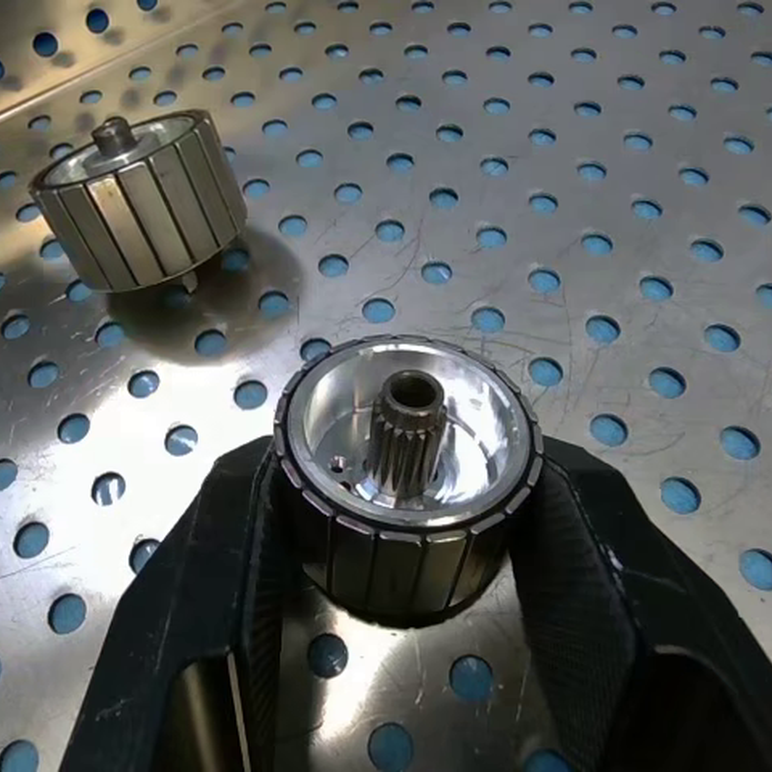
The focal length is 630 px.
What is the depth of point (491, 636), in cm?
9.6
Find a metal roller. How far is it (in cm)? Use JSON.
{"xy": [142, 205], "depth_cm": 11.9}
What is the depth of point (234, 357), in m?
0.133
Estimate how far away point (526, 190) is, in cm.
15.2
